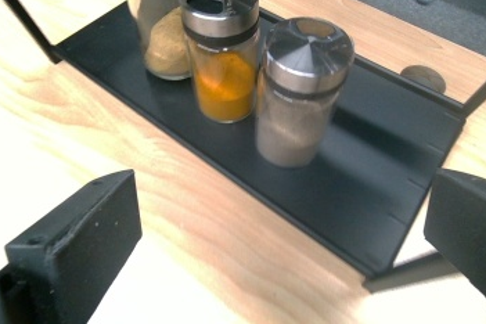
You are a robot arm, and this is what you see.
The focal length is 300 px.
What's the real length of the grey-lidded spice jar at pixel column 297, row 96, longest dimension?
About 0.121 m
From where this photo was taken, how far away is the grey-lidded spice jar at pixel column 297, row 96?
About 0.205 m
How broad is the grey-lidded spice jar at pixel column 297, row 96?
About 0.057 m
